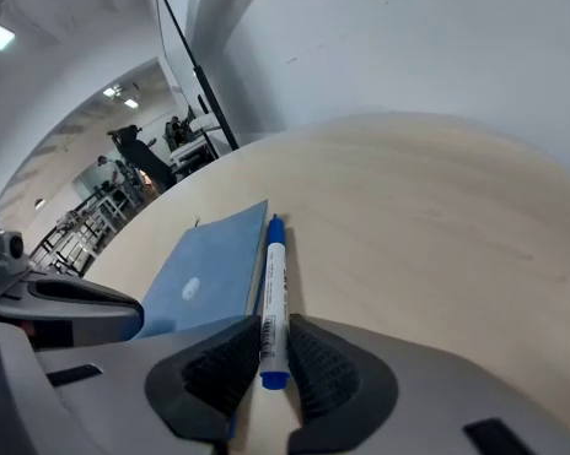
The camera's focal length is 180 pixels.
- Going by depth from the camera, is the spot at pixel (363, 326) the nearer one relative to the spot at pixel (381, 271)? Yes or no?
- Yes
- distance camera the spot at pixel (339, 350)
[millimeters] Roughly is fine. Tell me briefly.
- About 71 mm.
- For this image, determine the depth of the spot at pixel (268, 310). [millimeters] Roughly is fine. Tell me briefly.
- Estimated at 116 mm.
